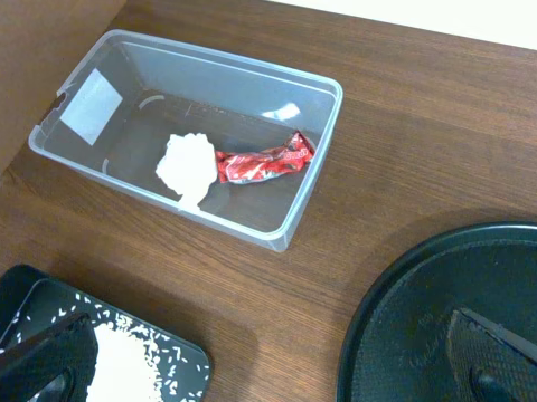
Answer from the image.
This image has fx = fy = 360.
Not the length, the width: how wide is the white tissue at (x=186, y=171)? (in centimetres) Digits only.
7.5
